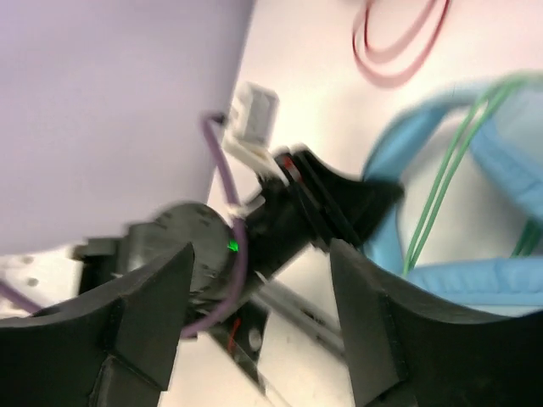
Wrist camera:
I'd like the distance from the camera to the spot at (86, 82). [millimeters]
Approximately 639 mm.
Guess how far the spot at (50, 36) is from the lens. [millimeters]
Approximately 601 mm.
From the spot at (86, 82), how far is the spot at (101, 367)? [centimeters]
Approximately 70.9 cm.
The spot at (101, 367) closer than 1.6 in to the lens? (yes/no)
No.
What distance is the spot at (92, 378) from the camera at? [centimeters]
Approximately 6.7 cm.
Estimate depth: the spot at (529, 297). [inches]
Approximately 6.4 in.
